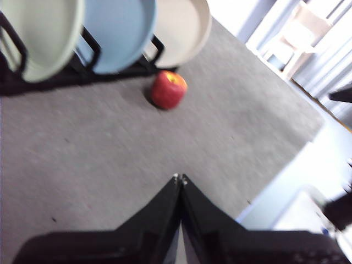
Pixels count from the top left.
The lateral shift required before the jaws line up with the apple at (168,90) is twenty-two millimetres to the left.
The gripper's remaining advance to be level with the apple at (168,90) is three hundred fifty-six millimetres.
